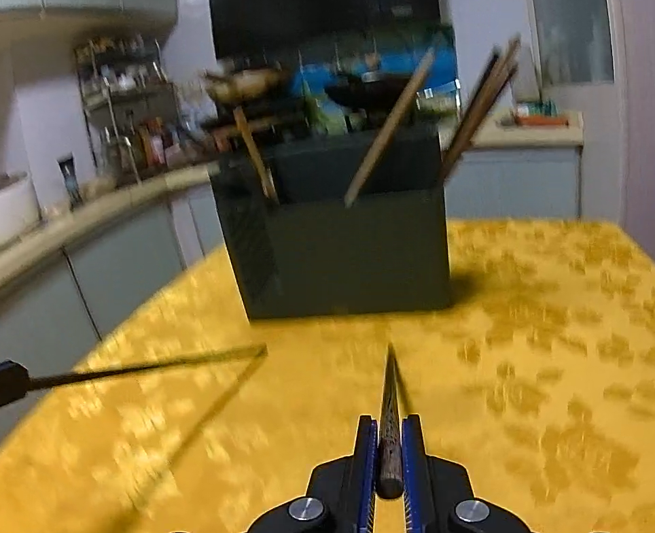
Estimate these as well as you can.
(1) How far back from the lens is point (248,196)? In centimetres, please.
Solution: Its depth is about 37.8 centimetres.
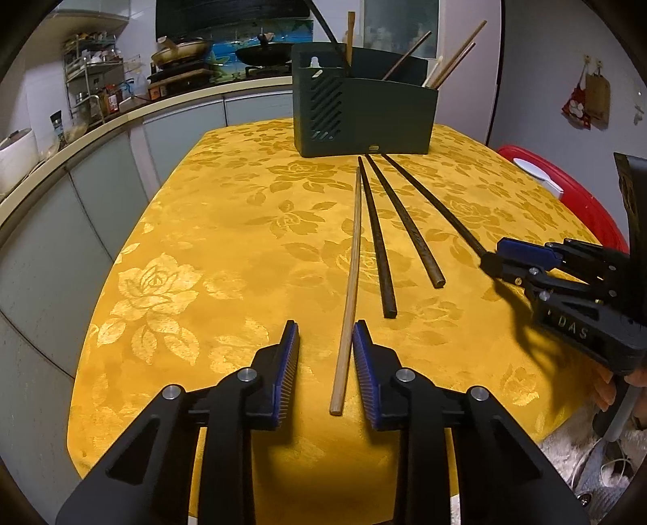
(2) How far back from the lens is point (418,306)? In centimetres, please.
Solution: Its depth is about 14.4 centimetres.
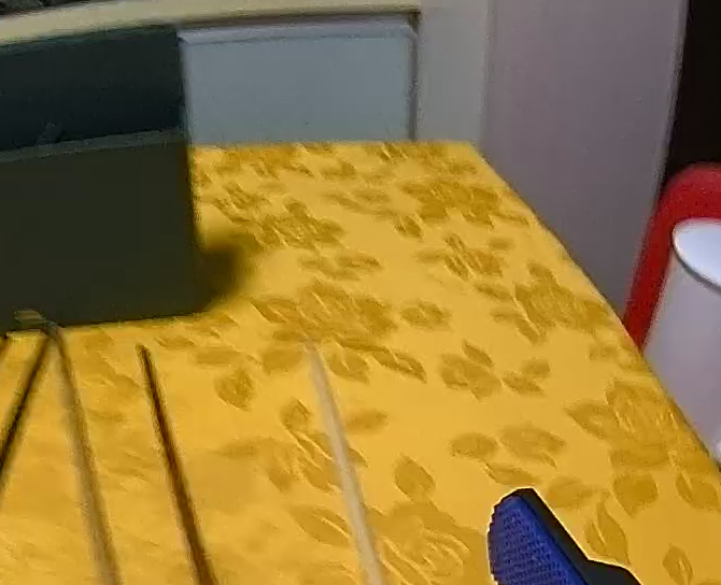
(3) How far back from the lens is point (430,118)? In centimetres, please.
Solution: Its depth is about 102.7 centimetres.
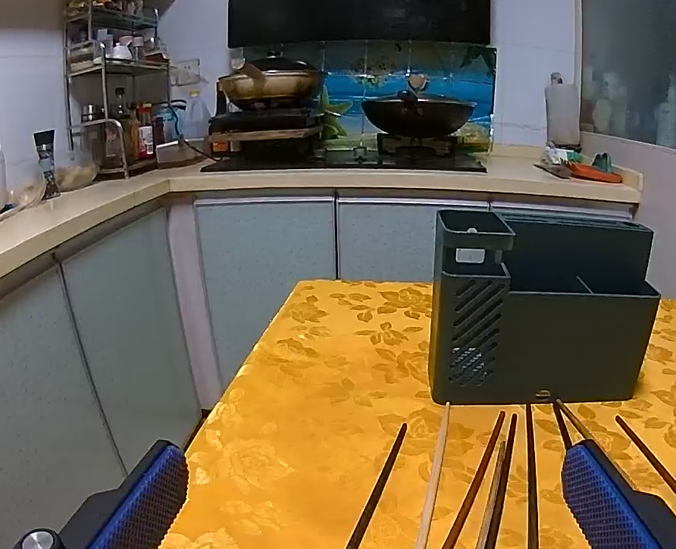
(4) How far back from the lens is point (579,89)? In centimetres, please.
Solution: Its depth is about 137.3 centimetres.
